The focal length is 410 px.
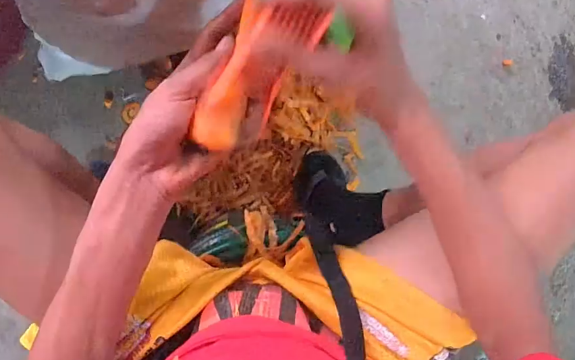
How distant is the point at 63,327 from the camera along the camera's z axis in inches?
11.27

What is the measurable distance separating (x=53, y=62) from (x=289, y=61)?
0.587m

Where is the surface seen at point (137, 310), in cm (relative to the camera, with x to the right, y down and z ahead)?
(-14.2, 12.9, 36.4)

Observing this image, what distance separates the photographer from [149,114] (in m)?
0.287

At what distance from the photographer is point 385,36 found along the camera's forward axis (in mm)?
265

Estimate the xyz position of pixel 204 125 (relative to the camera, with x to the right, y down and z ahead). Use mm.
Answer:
(-61, -41, 295)

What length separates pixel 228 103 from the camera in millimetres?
297

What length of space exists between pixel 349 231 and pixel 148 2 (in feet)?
1.411

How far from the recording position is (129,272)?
0.306 meters

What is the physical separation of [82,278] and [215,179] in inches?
18.64

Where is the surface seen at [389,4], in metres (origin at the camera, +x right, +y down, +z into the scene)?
(0.076, -0.120, 0.261)

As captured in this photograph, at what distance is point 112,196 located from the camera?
0.974ft

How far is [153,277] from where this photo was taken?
39.6 cm

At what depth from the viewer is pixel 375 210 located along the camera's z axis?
23.99 inches

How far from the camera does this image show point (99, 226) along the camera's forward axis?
0.296 meters
